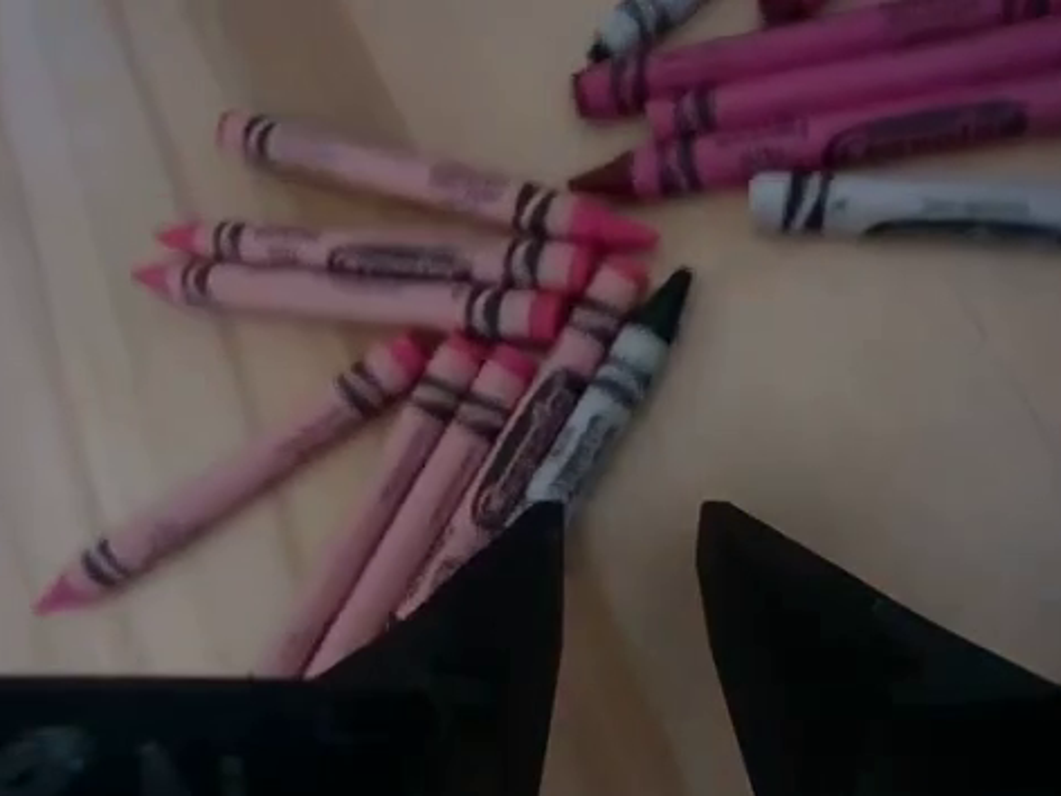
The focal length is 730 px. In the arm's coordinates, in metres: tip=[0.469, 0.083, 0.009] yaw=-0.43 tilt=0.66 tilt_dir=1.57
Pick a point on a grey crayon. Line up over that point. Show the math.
Grey crayon: at (599, 421)
Going straight down, the gripper lands at: (649, 540)
Gap right in the image ≈ -0.006 m
Gap up in the image ≈ 0.018 m
Image right, in the arm's axes = (cos(yaw), sin(yaw)) = (cos(-0.43), sin(-0.43)) = (0.909, -0.417)
Image up, in the arm's axes = (-sin(yaw), cos(yaw)) = (0.417, 0.909)
Move = gap right × image right + gap up × image up = -0.006 × (0.909, -0.417) + 0.018 × (0.417, 0.909) = (0.002, 0.019) m
Goal = tip + move = (0.469, 0.083) + (0.002, 0.019) = (0.471, 0.102) m
Distance to move = √(0.002² + 0.019²) = 0.019 m
Lined up to begin with (within 0.02 m)? 0.019 < 0.02, so yes
